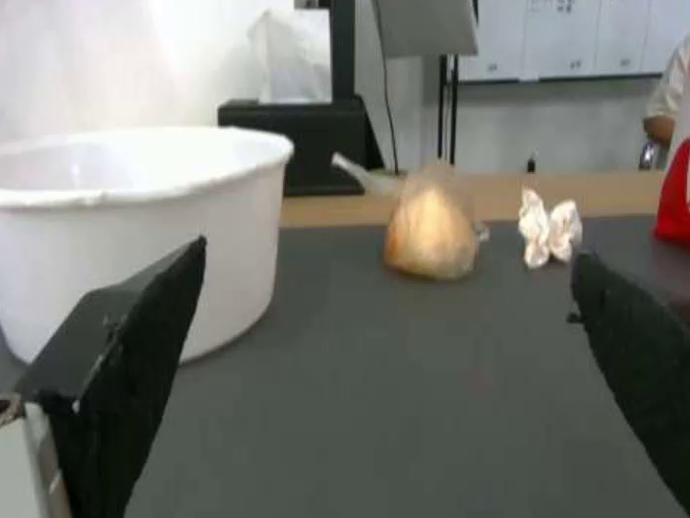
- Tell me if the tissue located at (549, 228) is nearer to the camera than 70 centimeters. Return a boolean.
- true
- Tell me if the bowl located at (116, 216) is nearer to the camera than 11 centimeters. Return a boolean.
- false
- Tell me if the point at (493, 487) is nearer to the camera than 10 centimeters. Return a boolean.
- false
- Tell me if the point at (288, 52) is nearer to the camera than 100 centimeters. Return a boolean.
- true
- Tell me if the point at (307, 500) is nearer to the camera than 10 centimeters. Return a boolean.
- false
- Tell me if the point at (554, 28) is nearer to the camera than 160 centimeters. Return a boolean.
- false
